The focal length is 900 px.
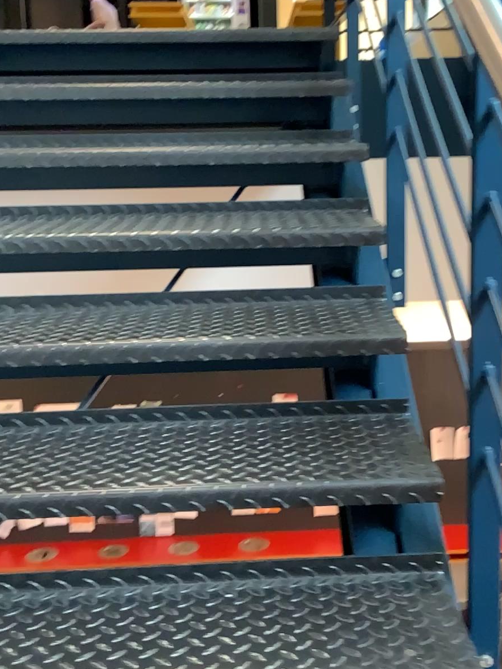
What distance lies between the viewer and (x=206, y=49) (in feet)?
8.95

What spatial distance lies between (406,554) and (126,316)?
2.27 feet

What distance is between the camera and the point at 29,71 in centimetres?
273

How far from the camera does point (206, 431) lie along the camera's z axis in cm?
165

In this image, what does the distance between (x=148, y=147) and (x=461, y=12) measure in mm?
1492

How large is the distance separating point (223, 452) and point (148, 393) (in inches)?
10.7

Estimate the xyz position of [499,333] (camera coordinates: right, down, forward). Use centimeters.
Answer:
(39, 0, 140)

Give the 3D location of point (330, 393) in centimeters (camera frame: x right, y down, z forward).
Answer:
(16, 12, 180)

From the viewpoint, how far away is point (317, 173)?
2275 mm

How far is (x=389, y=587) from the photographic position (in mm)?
1430

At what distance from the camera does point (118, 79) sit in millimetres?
2706

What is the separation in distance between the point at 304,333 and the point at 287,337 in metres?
0.03

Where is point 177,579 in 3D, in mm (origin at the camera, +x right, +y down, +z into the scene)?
(-115, 387, 1468)

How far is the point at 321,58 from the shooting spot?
8.70 ft

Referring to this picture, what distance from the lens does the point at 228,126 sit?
8.13 feet

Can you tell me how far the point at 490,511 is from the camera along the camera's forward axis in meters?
1.46

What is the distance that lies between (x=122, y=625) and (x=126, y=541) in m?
0.19
